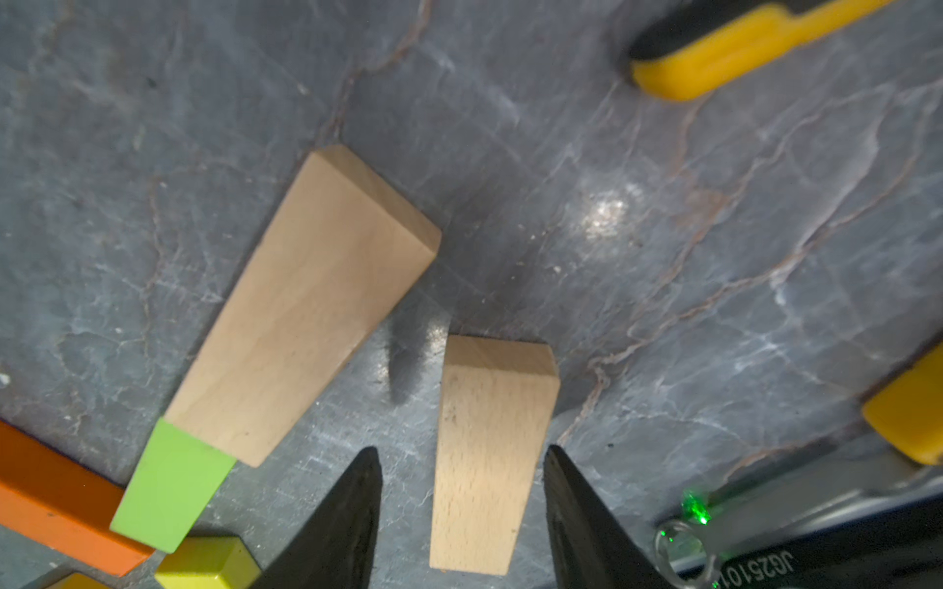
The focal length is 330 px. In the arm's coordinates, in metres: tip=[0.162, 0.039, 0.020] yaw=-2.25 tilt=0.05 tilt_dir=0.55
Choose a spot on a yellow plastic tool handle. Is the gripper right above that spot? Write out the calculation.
Yellow plastic tool handle: pixel (715, 67)
Where the gripper would land: (466, 462)
Offset right in the picture ≈ 0.039 m
Offset up in the picture ≈ 0.093 m
Picture right, in the arm's axes = (cos(yaw), sin(yaw)) = (cos(-2.25), sin(-2.25)) = (-0.628, -0.778)
Picture up, in the arm's axes = (-sin(yaw), cos(yaw)) = (0.778, -0.628)
Move = offset right × picture right + offset up × picture up = 0.039 × (-0.628, -0.778) + 0.093 × (0.778, -0.628) = (0.048, -0.089) m
New position = tip + move = (0.162, 0.039) + (0.048, -0.089) = (0.210, -0.050) m
Distance to move = √(0.048² + (-0.089)²) = 0.101 m
Lined up (within 0.02 m)? 0.101 ≥ 0.02, so no
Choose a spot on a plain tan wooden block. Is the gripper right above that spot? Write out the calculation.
Plain tan wooden block: pixel (489, 447)
Where the gripper would land: (466, 462)
Offset right in the picture ≈ 0.006 m
Offset up in the picture ≈ 0.006 m
Picture right, in the arm's axes = (cos(yaw), sin(yaw)) = (cos(-2.25), sin(-2.25)) = (-0.628, -0.778)
Picture up, in the arm's axes = (-sin(yaw), cos(yaw)) = (0.778, -0.628)
Move = offset right × picture right + offset up × picture up = 0.006 × (-0.628, -0.778) + 0.006 × (0.778, -0.628) = (0.001, -0.008) m
New position = tip + move = (0.162, 0.039) + (0.001, -0.008) = (0.163, 0.031) m
Distance to move = √(0.001² + (-0.008)²) = 0.008 m
Lined up (within 0.02 m)? 0.008 < 0.02, so yes
